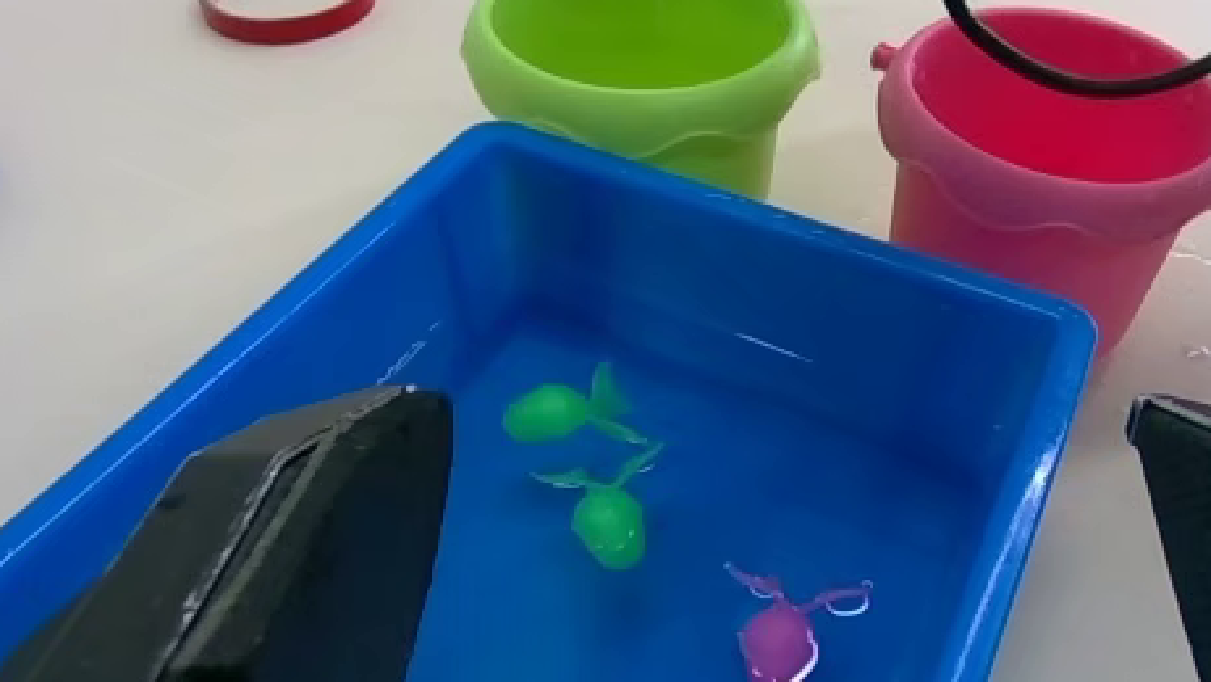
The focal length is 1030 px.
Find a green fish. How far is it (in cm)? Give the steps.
Pixel: (554, 413)
Edge pixels: (512, 402), (625, 402)
Apparent span = 625 − 512 = 113 px
Actual span ≈ 3.5 cm
Depth = focal length × actual span ÷ apparent span = 1030 × 3.5 ÷ 113 = 31.9 cm
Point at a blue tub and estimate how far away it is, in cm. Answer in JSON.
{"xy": [863, 402], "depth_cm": 29.2}
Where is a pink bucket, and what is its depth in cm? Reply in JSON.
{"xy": [1031, 184], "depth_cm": 29.3}
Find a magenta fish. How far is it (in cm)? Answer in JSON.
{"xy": [777, 643], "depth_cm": 25.9}
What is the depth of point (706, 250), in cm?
29.4
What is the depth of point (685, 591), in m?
0.277
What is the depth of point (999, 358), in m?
0.269
